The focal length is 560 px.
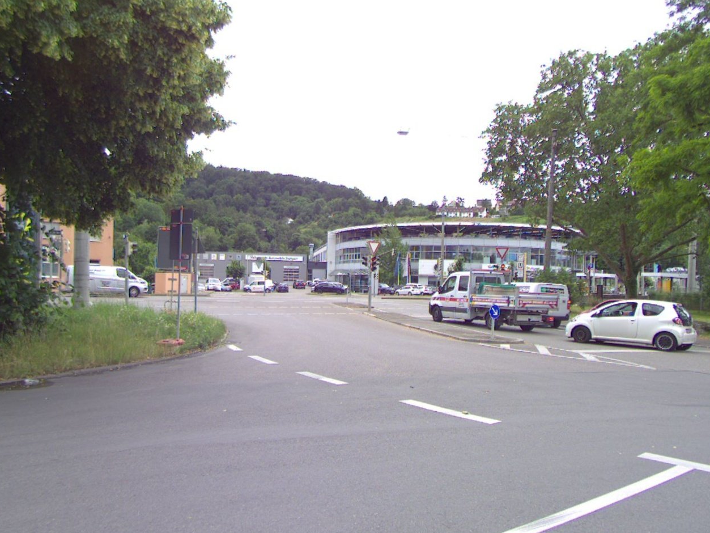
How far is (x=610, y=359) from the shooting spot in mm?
12879

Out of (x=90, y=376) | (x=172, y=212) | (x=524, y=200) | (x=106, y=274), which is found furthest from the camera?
(x=524, y=200)

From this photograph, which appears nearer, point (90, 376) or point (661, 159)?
point (90, 376)

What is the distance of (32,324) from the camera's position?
1004 centimetres

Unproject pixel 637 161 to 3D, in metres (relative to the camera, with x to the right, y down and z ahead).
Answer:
(11.27, -4.05, 24.37)

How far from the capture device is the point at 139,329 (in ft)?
46.9

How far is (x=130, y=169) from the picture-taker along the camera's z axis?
12471 millimetres

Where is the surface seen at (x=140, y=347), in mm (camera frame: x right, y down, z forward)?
(-4640, 1675, 11564)

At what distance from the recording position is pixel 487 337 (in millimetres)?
17270

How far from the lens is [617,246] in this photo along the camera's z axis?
4263 centimetres

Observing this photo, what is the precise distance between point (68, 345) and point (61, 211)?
553 cm

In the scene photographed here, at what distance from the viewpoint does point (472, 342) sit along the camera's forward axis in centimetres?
1540

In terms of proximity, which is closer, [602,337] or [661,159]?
[602,337]

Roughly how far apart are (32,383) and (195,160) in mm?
6740

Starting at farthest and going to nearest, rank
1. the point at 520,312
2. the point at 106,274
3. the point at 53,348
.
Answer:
the point at 106,274 > the point at 520,312 > the point at 53,348

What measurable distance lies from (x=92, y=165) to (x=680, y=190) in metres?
25.1

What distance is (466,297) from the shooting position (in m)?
24.3

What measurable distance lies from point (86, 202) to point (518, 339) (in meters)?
12.5

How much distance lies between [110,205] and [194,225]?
27.7 ft

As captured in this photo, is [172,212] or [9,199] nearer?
[9,199]

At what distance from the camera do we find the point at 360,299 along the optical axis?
3599cm

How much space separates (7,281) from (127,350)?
2.60 m

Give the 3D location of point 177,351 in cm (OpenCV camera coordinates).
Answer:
(-409, 188, 1238)
